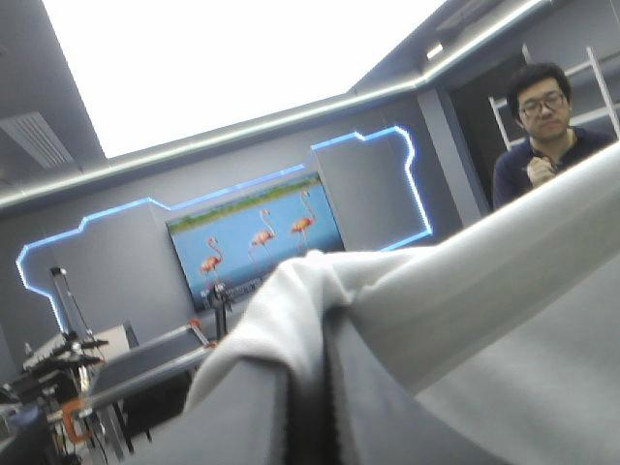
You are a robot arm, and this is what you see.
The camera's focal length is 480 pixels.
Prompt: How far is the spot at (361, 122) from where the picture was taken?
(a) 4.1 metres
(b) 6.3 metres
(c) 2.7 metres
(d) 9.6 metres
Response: (b)

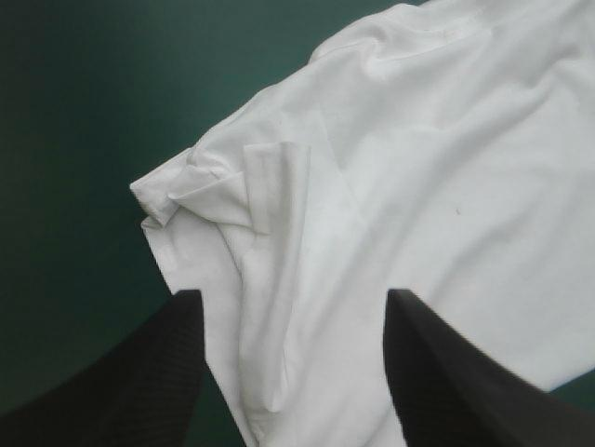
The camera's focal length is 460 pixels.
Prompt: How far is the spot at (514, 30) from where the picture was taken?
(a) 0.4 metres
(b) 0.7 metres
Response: (a)

